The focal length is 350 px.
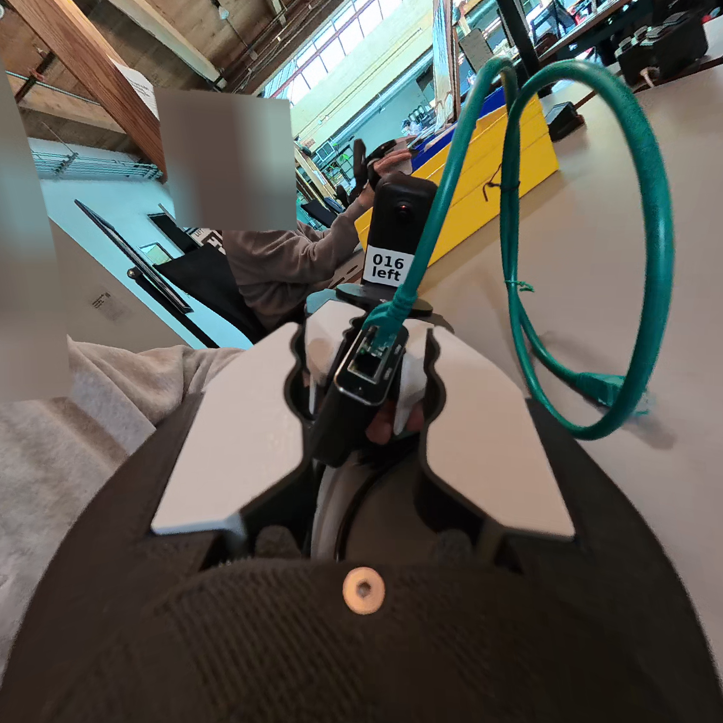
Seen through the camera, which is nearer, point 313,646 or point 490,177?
point 313,646

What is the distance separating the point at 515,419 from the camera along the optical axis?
8.7 centimetres

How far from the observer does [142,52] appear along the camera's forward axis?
12.733 feet

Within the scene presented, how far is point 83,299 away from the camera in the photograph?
11.744 feet

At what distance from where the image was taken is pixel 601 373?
17.9cm

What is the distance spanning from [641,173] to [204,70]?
19.955 ft

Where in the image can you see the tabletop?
(695, 291)

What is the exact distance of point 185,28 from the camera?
13.118ft

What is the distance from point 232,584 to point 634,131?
129mm

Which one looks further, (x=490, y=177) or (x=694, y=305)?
(x=490, y=177)

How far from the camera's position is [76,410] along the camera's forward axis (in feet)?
1.084

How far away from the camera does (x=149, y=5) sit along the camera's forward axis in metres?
3.420

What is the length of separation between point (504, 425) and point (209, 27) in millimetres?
6200

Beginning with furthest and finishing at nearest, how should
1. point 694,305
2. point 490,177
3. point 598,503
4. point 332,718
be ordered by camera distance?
point 490,177 → point 694,305 → point 598,503 → point 332,718

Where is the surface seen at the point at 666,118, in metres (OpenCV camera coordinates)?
(0.332, -0.264, 0.365)

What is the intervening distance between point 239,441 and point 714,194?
1.104ft

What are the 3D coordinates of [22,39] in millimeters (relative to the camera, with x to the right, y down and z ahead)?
(-2744, -2620, 2786)

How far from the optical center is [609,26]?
1.907 m
